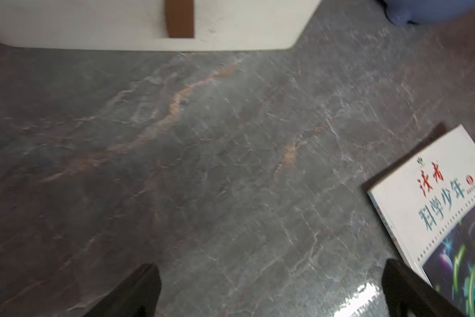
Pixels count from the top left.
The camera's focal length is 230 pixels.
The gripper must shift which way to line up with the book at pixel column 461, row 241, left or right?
right

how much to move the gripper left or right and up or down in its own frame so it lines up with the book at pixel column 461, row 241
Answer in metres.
0.218 metres to the right, 0.131 metres down

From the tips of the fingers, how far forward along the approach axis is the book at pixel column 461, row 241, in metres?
0.129 metres

